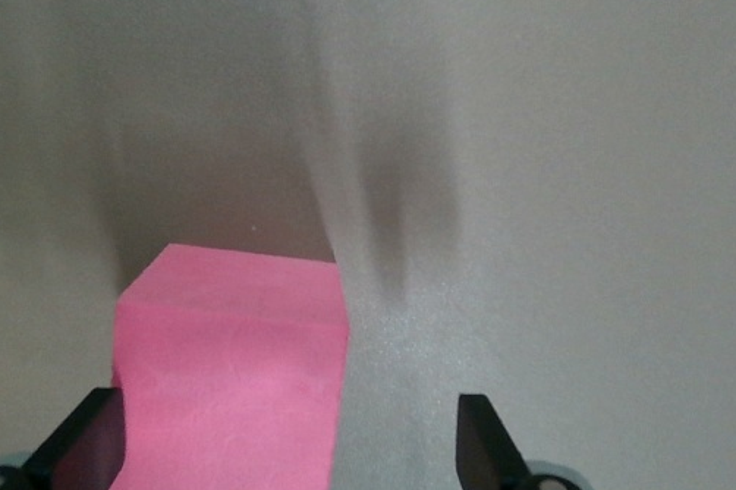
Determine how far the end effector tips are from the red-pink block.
1.2 in.
